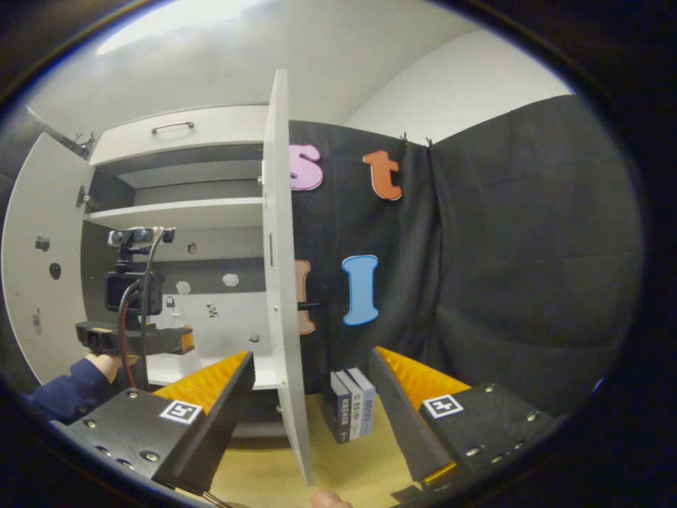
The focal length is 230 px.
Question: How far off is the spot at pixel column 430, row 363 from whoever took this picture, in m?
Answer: Estimated at 0.94 meters.

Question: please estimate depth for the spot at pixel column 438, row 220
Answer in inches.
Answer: 39 inches from the camera.

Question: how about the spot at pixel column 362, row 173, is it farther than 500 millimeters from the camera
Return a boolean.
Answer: True

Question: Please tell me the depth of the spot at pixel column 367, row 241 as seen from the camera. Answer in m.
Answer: I'd estimate 0.89 meters.

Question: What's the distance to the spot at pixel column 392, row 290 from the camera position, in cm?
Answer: Maybe 91 centimeters.

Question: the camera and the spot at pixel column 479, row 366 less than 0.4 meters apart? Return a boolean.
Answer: False

